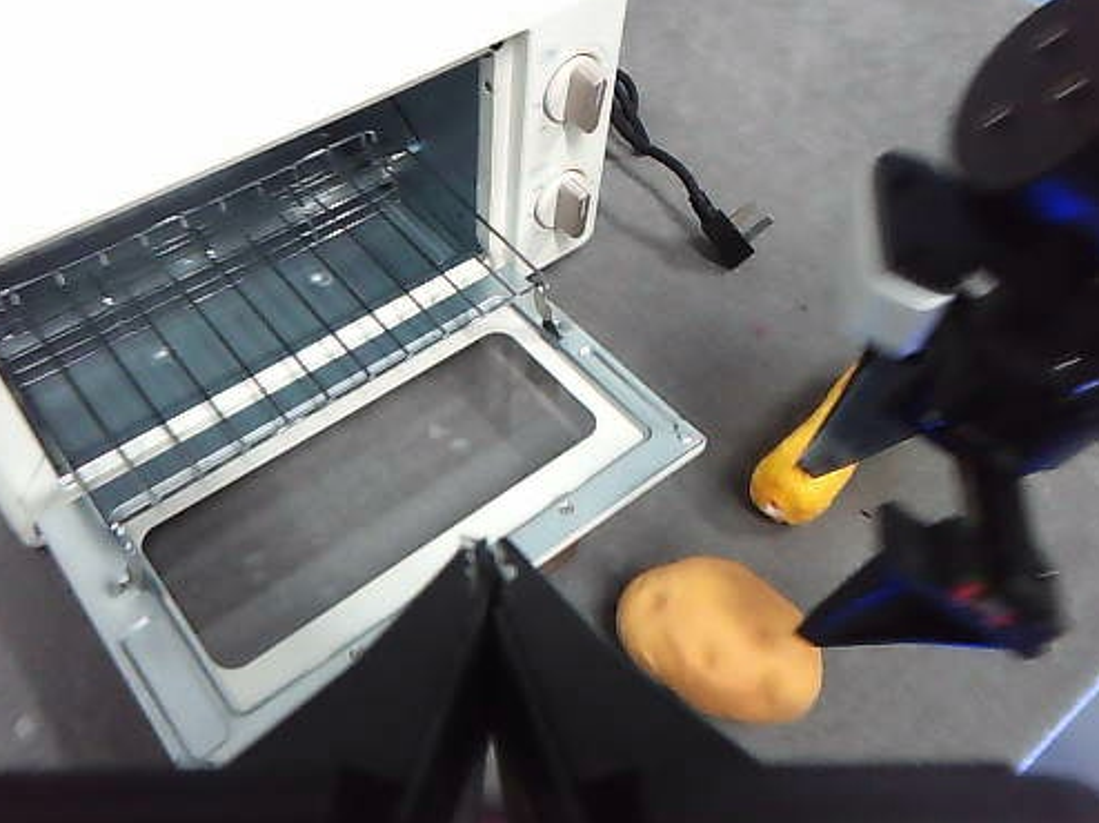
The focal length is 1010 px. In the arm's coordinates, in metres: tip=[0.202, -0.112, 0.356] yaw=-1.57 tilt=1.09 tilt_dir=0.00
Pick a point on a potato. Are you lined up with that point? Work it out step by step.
Potato: pixel (701, 621)
Going straight down, the gripper lands: below the image
Error right in the image ≈ 0.089 m
Error up in the image ≈ 0.150 m
Image right, in the arm's axes = (cos(yaw), sin(yaw)) = (cos(-1.57), sin(-1.57)) = (0.001, -1.000)
Image up, in the arm's axes = (-sin(yaw), cos(yaw)) = (1.000, 0.001)
Move = error right × image right + error up × image up = 0.089 × (0.001, -1.000) + 0.150 × (1.000, 0.001) = (0.150, -0.089) m
New position = tip + move = (0.202, -0.112) + (0.150, -0.089) = (0.352, -0.201) m
Distance to move = √(0.150² + (-0.089)²) = 0.174 m
Lined up (within 0.02 m)? 0.174 ≥ 0.02, so no
